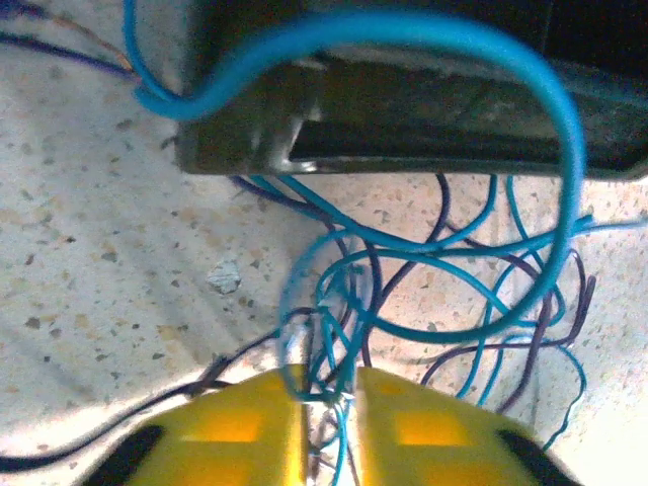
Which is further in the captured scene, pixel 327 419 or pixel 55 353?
pixel 327 419

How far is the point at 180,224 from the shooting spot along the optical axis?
0.089 metres

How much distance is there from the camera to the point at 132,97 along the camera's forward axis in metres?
0.078

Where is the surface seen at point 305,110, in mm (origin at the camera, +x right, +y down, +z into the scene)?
(-3, -18, 53)

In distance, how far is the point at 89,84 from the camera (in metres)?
0.075

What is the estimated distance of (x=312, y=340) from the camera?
11.2 cm

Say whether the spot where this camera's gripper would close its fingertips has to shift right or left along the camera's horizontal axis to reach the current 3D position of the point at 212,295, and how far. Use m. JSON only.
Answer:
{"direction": "left", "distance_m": 0.029}

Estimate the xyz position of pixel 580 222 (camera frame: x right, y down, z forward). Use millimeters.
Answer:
(101, -8, 154)

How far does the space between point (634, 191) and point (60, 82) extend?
20.3 cm

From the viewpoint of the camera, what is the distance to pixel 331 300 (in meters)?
0.111

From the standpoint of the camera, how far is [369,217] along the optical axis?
110 mm

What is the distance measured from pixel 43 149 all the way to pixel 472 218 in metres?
0.115

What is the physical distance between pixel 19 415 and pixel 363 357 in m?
0.086

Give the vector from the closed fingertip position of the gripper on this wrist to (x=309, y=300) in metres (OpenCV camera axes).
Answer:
(-0.005, -0.018, 0.015)

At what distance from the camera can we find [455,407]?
0.069 meters

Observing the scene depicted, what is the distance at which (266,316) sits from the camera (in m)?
0.104

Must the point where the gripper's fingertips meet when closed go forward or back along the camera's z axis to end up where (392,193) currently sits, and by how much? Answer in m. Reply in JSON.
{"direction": "forward", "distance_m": 0.019}

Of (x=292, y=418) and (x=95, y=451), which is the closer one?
(x=292, y=418)

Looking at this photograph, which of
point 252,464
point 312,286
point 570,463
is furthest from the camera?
point 570,463

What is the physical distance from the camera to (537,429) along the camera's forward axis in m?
0.179

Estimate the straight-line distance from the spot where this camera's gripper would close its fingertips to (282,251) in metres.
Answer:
0.035

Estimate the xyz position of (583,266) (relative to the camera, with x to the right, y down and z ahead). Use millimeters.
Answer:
(108, 10, 163)

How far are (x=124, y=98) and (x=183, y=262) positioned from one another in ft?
0.120

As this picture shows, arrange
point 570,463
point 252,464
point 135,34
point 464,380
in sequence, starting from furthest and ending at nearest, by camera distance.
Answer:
point 570,463 > point 464,380 > point 135,34 > point 252,464

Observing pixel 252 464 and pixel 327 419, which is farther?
pixel 327 419

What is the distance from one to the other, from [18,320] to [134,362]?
2.5cm
